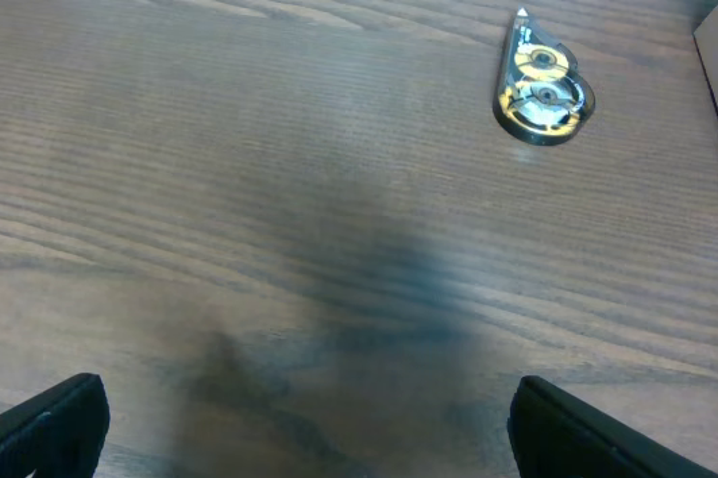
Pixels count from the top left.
To line the hand up with the tape roller, how far left or right, and how far up or down?
=> 0.12 m right and 0.04 m up to line up with the tape roller.
How far forward of the tool tip is the tape roller, along the tool axis?
=> Something like 0.17 m.
